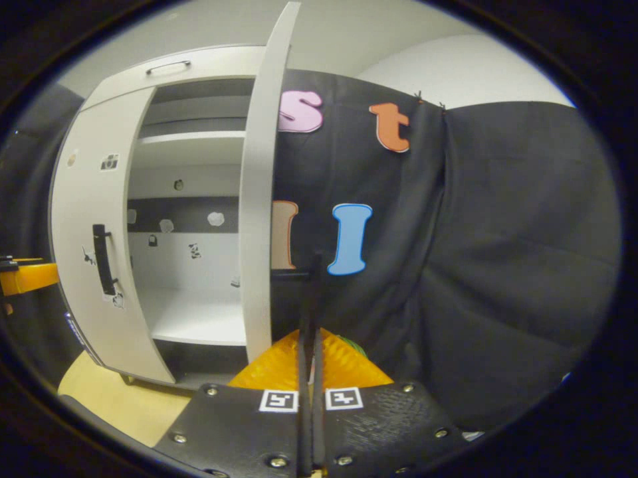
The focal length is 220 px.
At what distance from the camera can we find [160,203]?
497mm

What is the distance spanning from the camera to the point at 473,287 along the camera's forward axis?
2.031 feet

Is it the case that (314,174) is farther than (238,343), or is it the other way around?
(314,174)

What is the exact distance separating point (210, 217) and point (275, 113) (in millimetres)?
562

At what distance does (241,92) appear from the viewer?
0.338 meters

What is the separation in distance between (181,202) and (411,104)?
3.369 feet

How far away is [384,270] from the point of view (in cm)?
83.8

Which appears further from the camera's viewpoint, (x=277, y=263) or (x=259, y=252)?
(x=277, y=263)

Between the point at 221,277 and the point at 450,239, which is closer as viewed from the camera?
the point at 221,277

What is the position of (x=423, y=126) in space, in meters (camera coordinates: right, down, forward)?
(0.459, -0.553, 0.721)

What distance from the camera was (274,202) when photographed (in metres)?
0.696

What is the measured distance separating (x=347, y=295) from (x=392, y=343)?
1.740 ft

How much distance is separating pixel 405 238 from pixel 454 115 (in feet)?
2.383

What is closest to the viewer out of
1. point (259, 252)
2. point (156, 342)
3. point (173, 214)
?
point (259, 252)

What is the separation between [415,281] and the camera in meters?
0.887

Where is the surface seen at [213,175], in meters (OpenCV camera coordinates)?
(-0.303, -0.213, 0.539)

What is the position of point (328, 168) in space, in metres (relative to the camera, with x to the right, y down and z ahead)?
(0.038, -0.291, 0.731)

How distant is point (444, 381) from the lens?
65.6 centimetres

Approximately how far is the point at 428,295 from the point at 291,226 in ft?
2.251

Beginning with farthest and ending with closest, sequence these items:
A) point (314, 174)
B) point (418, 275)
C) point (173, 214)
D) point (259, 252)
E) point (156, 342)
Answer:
point (418, 275) → point (314, 174) → point (173, 214) → point (156, 342) → point (259, 252)

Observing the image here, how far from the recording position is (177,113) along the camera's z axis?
0.386m

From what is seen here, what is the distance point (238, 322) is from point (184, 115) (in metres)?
0.657

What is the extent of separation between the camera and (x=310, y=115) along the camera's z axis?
0.652 metres
